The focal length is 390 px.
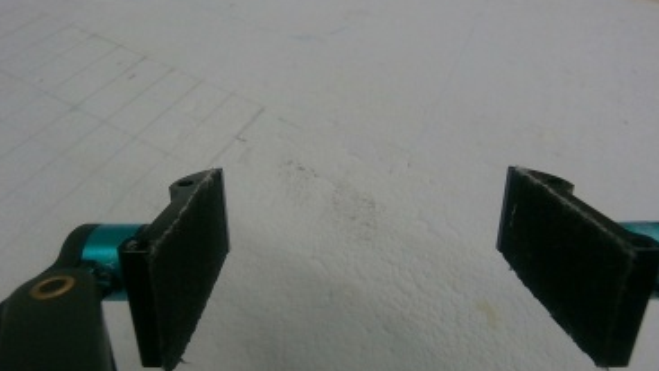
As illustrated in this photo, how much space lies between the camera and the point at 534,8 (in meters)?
0.277

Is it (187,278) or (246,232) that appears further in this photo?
(246,232)

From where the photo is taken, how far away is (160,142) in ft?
0.579

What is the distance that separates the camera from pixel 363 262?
0.149m

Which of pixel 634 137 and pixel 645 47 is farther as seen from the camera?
pixel 645 47

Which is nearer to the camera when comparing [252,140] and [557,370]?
[557,370]

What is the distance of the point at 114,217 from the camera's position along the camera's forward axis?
152 mm

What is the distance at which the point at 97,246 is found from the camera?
0.241 feet

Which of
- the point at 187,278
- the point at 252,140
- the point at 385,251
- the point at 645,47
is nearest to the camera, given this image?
the point at 187,278

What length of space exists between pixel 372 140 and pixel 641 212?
0.123 metres

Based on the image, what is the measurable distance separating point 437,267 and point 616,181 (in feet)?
0.345

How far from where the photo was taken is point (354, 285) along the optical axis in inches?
5.65

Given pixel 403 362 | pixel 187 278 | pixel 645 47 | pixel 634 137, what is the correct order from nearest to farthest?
pixel 187 278
pixel 403 362
pixel 634 137
pixel 645 47

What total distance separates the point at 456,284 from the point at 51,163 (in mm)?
174

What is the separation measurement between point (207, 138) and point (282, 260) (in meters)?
0.071

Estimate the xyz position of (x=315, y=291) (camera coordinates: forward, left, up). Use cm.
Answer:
(14.1, 0.5, -3.8)

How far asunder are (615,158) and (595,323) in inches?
6.24

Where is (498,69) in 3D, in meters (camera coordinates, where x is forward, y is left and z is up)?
(0.230, -0.100, 0.069)

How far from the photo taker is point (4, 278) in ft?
0.440

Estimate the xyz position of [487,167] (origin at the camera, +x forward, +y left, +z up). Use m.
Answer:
(0.183, -0.074, 0.008)

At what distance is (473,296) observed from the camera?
5.68 inches

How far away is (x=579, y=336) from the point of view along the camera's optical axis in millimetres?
75

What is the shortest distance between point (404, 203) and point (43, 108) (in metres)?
0.176
